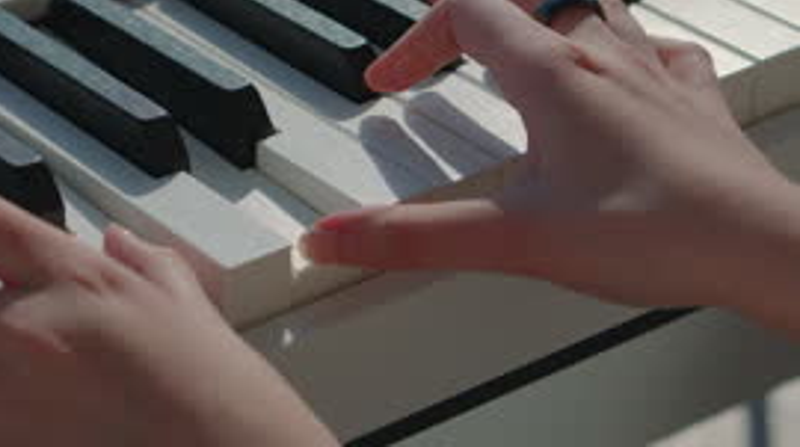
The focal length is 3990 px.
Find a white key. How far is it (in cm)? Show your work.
Pixel: (324, 125)
Edge pixels: (128, 1), (434, 187)
Span in the image = √((434 - 128)² + (187 - 1)²) = 358 px
Actual span ≈ 10.0 cm
Distance = focal length · actual span / span in the image = 3990 · 10.0 / 358 = 111.5 cm
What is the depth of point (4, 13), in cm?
117.2
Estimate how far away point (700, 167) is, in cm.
107.0
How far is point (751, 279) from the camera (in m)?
1.071
